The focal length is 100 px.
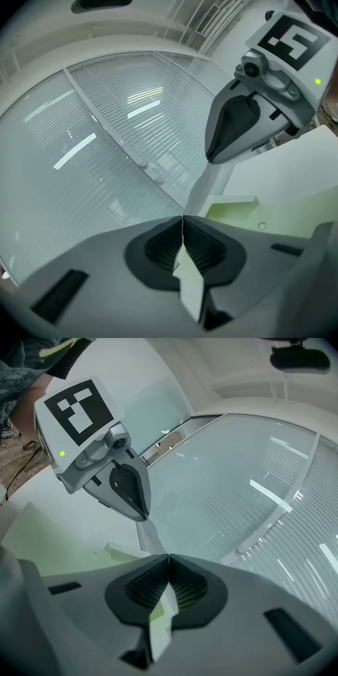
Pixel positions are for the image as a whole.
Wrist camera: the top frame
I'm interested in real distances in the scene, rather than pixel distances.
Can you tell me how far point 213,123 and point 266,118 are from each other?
6.3 cm

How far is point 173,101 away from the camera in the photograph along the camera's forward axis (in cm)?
55.9

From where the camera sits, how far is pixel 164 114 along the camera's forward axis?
0.508 metres

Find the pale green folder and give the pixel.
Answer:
(286, 211)

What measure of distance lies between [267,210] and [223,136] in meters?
0.281

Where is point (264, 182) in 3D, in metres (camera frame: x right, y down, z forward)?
(0.373, 0.056, 0.285)

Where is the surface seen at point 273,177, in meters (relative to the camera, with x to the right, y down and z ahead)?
(0.397, 0.037, 0.260)

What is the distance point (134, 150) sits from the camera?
0.409 metres

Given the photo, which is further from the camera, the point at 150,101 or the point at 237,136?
the point at 150,101

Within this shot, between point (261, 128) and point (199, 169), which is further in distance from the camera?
point (199, 169)

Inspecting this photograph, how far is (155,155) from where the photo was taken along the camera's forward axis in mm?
433

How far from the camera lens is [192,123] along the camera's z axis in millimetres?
557

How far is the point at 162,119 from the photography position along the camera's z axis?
19.40 inches

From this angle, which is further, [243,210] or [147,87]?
[147,87]

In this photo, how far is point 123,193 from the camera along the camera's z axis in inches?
14.03

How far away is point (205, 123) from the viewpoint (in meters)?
0.596

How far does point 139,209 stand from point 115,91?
0.620m

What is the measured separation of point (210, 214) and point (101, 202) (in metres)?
0.397
